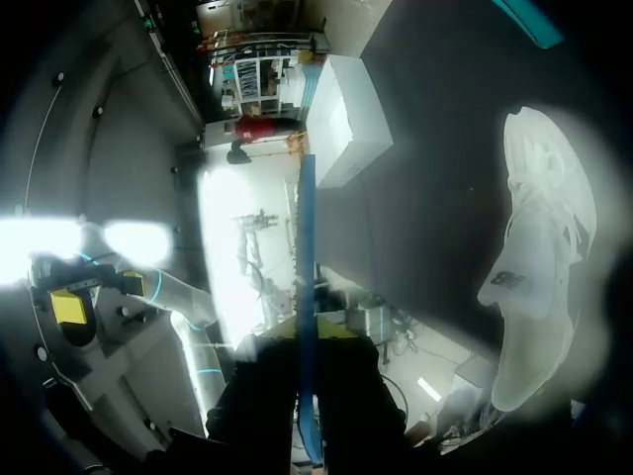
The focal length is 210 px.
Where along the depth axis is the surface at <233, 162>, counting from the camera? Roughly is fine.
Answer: ~4.29 meters
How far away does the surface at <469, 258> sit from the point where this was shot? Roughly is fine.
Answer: ~0.25 meters
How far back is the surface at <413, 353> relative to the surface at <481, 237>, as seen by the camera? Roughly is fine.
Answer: ~1.30 meters
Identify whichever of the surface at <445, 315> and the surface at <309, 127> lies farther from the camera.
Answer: the surface at <309, 127>
